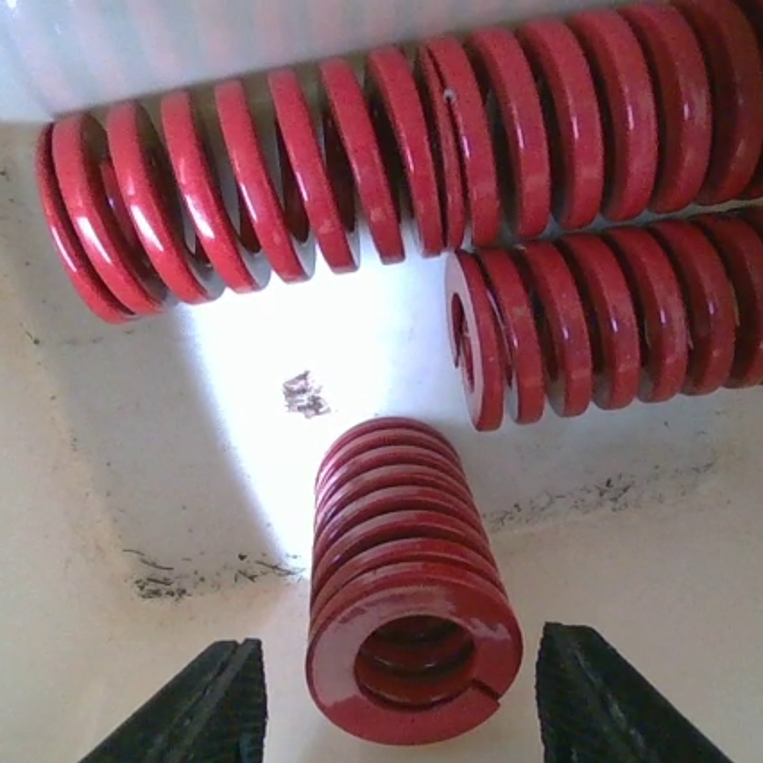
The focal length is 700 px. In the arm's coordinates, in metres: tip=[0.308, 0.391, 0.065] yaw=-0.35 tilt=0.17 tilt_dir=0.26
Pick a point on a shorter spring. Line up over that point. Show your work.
Shorter spring: pixel (629, 303)
Spot straight below the gripper: (382, 627)
Offset right in the image ≈ 0.039 m
Offset up in the image ≈ 0.045 m
Image right, in the arm's axes = (cos(yaw), sin(yaw)) = (cos(-0.35), sin(-0.35)) = (0.939, -0.343)
Image up, in the arm's axes = (-sin(yaw), cos(yaw)) = (0.343, 0.939)
Move = offset right × image right + offset up × image up = 0.039 × (0.939, -0.343) + 0.045 × (0.343, 0.939) = (0.052, 0.029) m
New position = tip + move = (0.308, 0.391) + (0.052, 0.029) = (0.360, 0.420) m
Length of the move = √(0.052² + 0.029²) = 0.060 m
Lined up before moving (within 0.02 m)? 0.060 ≥ 0.02, so no
